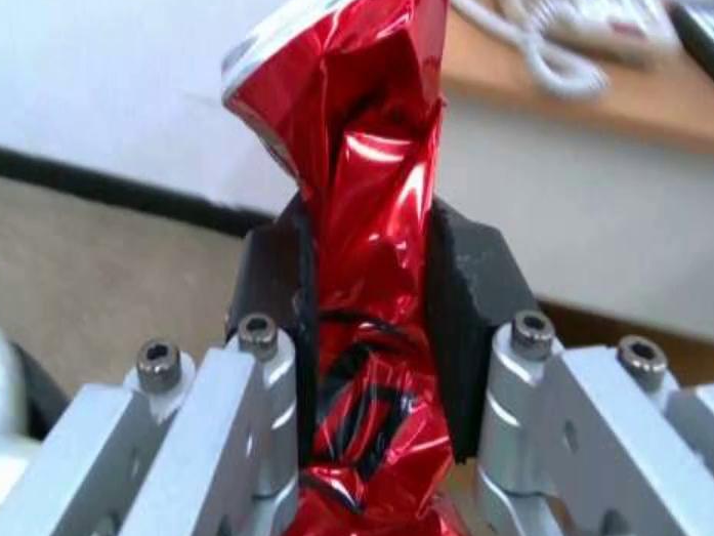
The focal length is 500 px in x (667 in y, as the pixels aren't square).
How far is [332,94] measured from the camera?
11.0 cm

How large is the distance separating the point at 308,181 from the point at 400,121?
2.4 centimetres

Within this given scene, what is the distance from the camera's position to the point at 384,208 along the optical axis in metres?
0.12

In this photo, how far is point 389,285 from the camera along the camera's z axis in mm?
120

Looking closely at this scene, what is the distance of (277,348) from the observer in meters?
0.09

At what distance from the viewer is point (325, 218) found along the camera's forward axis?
0.385 ft

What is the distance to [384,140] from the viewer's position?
11.6 centimetres

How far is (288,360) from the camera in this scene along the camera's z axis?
0.09 meters

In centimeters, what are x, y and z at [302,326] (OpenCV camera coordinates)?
(-1.0, 0.8, 9.1)

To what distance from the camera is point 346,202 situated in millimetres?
117

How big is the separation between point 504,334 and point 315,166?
0.05 m

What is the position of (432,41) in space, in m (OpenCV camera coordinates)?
(0.017, -0.039, 0.114)

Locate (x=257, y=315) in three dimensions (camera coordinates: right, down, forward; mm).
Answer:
(-18, 6, 89)

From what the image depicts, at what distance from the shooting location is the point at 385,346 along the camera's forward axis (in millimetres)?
122
